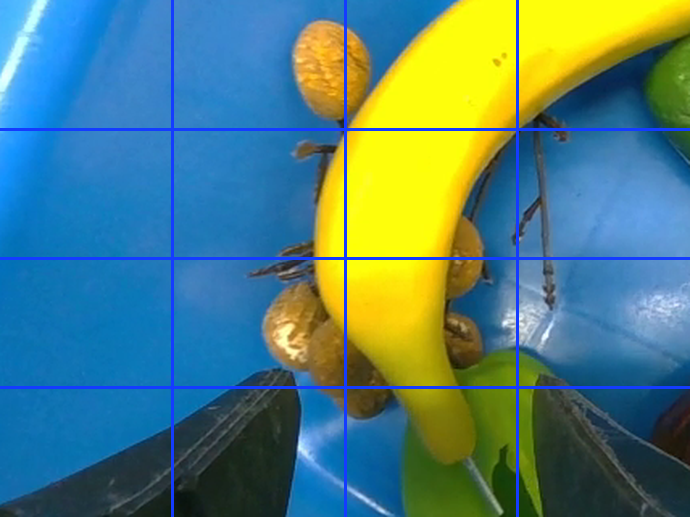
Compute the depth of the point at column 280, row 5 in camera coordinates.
154 millimeters.

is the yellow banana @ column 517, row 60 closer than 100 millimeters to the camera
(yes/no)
No.

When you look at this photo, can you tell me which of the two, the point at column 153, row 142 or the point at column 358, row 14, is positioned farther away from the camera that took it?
The point at column 358, row 14.

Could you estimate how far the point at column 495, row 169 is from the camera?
210 millimeters.

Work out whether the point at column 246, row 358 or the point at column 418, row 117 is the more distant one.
The point at column 246, row 358.

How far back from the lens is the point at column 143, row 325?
161 millimeters.

